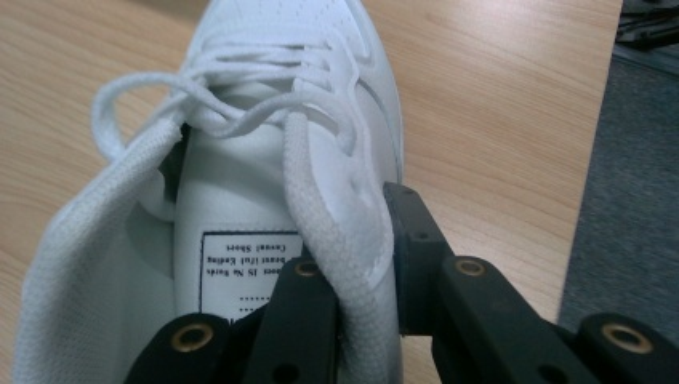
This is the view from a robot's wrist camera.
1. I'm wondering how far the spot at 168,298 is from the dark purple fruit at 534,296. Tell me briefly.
I can't see the dark purple fruit here.
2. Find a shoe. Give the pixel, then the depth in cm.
273,160, 10.4cm
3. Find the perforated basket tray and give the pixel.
I don't see any perforated basket tray in this image.
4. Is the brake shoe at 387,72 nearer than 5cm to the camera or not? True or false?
I can't find the brake shoe in this picture.
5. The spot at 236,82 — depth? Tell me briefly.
The distance from the camera to the spot at 236,82 is 10.7cm.
